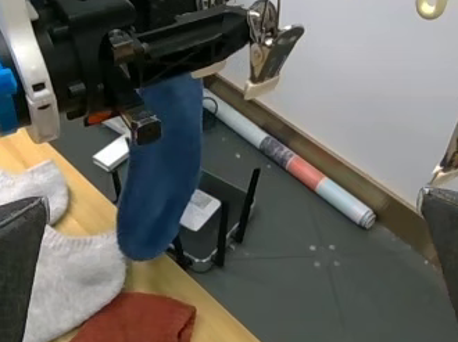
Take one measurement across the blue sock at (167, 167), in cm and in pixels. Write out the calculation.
True size ≈ 4.8 cm
Opposite edges: (130, 161), (199, 174)
Apparent size = √((199 - 130)² + (174 - 161)²) = 70 px
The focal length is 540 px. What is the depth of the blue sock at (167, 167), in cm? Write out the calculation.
Distance from the camera = focal length × true size / apparent size = 540 × 4.8 / 70 = 37.0 cm
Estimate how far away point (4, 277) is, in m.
0.083
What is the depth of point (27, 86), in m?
0.211
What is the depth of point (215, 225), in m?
1.173
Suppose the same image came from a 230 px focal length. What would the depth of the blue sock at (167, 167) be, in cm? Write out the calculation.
Distance from the camera = focal length × true size / apparent size = 230 × 4.8 / 70 = 15.8 cm
